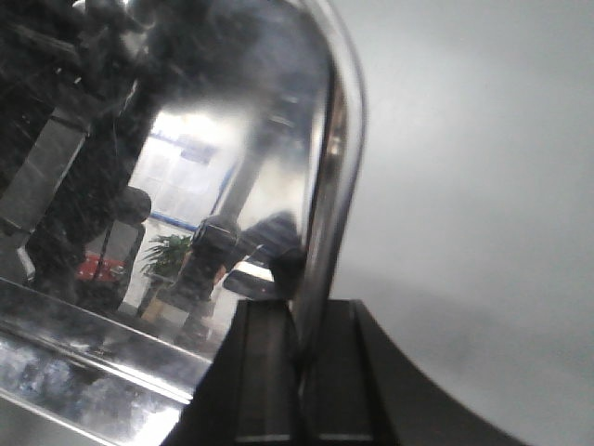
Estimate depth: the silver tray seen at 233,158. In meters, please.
Roughly 0.172 m.
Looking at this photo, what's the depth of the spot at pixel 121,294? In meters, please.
Roughly 0.191 m.
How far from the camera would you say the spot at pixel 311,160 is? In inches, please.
Roughly 6.2 in.
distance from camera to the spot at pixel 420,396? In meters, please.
Roughly 0.074 m.
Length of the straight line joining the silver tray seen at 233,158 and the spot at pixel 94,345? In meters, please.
Roughly 0.098 m.
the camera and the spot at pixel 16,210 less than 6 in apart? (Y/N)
N.
